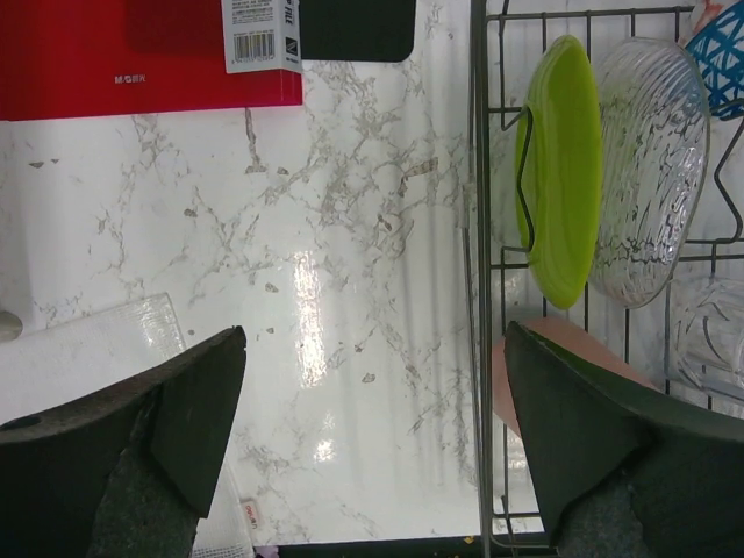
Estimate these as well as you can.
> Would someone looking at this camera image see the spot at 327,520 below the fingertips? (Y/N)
Y.
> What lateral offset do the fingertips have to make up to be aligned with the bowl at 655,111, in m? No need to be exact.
Right: 0.14 m.
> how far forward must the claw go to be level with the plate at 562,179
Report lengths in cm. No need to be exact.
9 cm.
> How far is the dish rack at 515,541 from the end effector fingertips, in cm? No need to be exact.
32 cm.
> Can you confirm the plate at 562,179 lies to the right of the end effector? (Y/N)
Y.
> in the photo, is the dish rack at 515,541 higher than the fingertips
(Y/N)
N.
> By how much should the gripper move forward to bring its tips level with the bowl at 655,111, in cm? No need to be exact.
13 cm.
